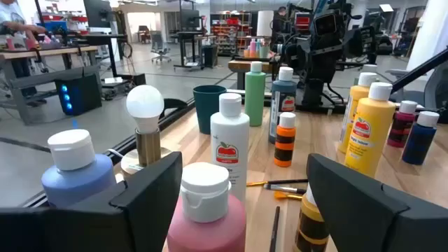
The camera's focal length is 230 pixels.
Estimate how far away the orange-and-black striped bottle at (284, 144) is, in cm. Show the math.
Real span ≈ 9.0 cm
Edges: (282, 166), (288, 112)
Span in pixels = √((288 − 282)² + (166 − 112)²) = 54 px
Distance from the camera = focal length × real span / span in pixels = 230 × 9.0 / 54 = 38.3 cm
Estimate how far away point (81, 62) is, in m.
3.078
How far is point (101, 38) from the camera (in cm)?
303.8
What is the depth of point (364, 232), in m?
0.069
